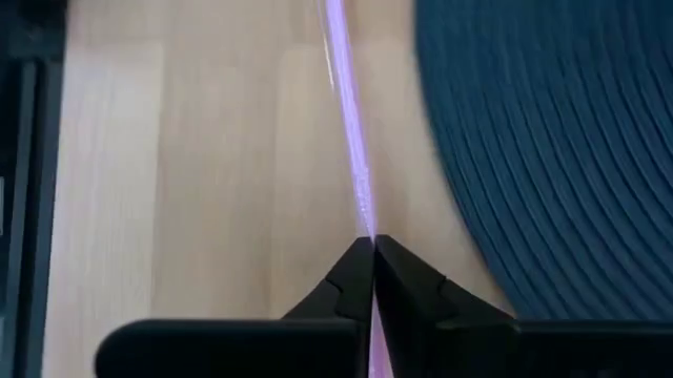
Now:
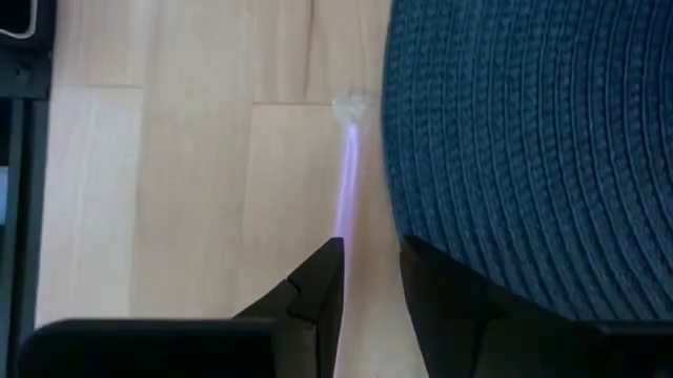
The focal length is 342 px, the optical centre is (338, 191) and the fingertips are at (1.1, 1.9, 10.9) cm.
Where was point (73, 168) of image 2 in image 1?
[89, 131]
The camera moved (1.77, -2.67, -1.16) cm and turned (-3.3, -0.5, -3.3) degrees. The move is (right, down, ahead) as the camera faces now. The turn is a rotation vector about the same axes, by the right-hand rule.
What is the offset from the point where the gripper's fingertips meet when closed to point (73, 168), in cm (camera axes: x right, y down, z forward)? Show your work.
In image 1: (89, 131)
Lens distortion: small
With the camera's turn undone = (89, 131) rotated by (3.3, 0.5, 3.3) degrees = (95, 97)
Disparity in y = 97 - 168 = -71 px
Pixels from centre = 97 - 191 = -94 px
Depth = (focal length * move down - pixels from centre * move ahead) / disparity = (342 * (-2.67) - (-94) * (-1.16)) / (-71) = (-913.14 - 109.04) / (-71) = -1022.18 / (-71) = 14.4 cm
Right of the camera = (x - centre x) * depth / focal length = (73 - 338) * 14.4 / 342 = -11.2 cm
Down from the camera = (y - centre y) * depth / focal length = (168 - 191) * 14.4 / 342 = -1.0 cm
Offset = (right, down, depth) - fingertips = (-11.2, -1.0, 14.4) - (1.1, 1.9, 10.9) = (-12.3, -2.9, 3.5) cm
Between the fingers? no
